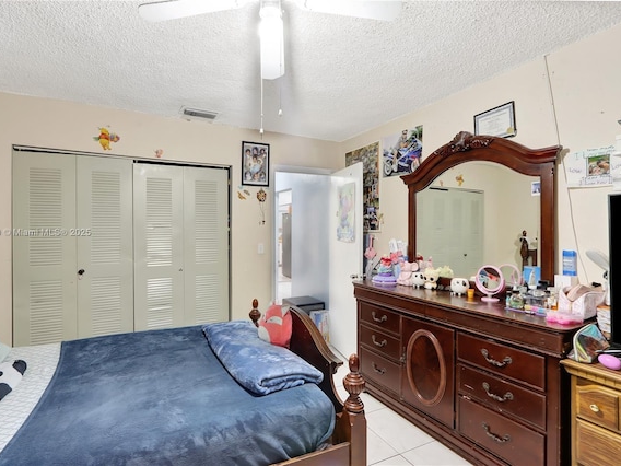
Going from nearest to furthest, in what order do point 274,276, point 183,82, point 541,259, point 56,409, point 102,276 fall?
point 56,409, point 541,259, point 183,82, point 102,276, point 274,276

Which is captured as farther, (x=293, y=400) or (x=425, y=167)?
(x=425, y=167)

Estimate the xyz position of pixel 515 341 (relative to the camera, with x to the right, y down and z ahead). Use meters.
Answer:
(1.05, 0.56, 1.75)

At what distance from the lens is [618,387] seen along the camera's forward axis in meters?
1.41

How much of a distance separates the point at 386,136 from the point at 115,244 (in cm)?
279

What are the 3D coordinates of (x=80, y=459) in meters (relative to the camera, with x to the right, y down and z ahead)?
(-0.74, 0.73, 1.05)

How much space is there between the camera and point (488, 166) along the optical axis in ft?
7.90

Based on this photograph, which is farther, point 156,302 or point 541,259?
point 156,302

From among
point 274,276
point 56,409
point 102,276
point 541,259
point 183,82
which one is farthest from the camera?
point 274,276

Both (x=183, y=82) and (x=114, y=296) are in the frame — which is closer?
(x=183, y=82)

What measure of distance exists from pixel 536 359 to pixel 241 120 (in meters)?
3.02

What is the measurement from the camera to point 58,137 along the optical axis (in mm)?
2802

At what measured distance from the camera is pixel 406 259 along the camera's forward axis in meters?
3.01

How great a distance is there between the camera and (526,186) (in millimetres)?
2180

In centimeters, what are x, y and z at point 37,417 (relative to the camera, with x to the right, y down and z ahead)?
(-104, 70, 124)

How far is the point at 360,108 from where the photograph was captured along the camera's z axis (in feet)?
9.81

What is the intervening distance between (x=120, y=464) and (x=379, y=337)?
1.96 m

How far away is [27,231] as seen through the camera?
272cm

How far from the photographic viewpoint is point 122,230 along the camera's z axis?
3071mm

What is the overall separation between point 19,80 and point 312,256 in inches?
128

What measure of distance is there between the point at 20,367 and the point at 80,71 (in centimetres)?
192

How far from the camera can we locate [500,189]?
2.33 meters

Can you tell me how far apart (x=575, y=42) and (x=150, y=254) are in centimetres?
355
